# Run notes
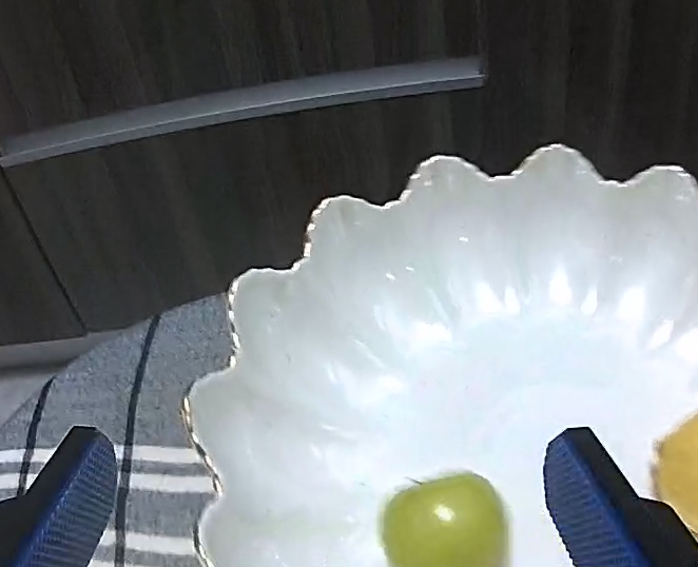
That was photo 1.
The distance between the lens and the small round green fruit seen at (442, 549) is eight inches.
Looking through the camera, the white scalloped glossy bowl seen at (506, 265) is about thirteen inches away.
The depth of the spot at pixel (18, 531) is three inches.
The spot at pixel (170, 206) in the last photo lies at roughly thirty inches from the camera.
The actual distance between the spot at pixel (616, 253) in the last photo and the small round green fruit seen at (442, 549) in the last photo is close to seven inches.
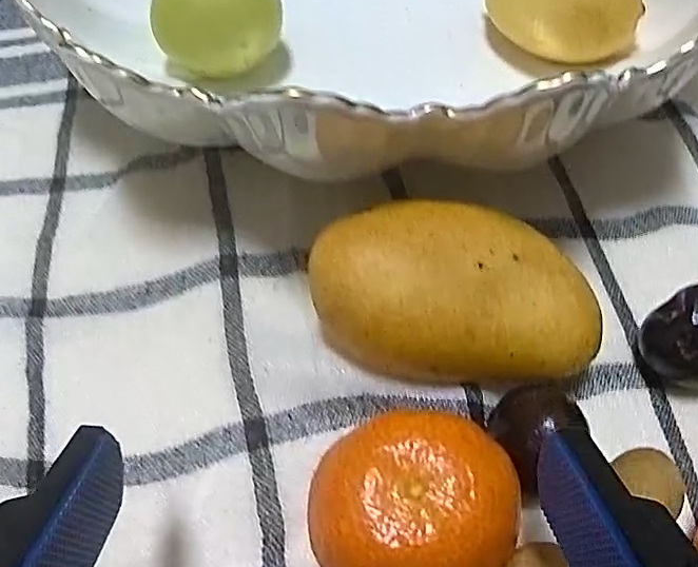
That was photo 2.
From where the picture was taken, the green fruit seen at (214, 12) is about eight inches away.
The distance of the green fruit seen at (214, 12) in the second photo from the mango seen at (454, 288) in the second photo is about five inches.
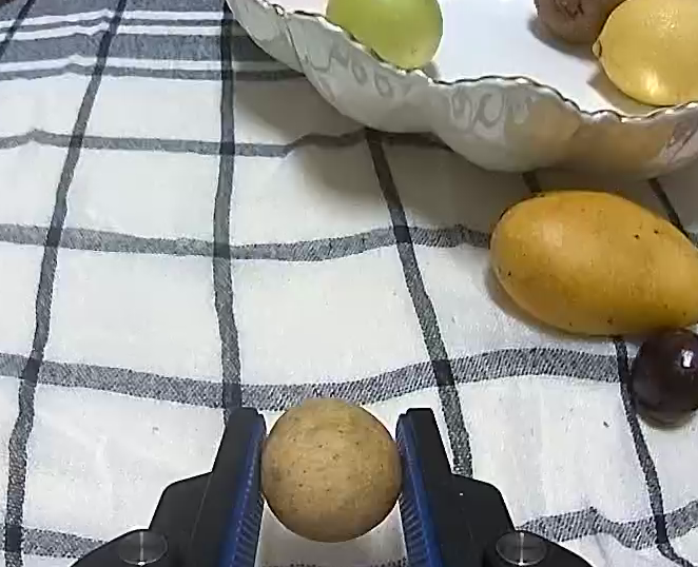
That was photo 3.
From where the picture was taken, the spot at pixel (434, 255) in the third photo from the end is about thirteen inches away.
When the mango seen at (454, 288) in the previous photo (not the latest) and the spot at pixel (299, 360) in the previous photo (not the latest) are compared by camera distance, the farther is the spot at pixel (299, 360) in the previous photo (not the latest).
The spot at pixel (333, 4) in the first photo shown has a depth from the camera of twenty-four inches.
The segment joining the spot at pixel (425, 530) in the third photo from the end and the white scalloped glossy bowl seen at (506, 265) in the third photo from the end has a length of six inches.
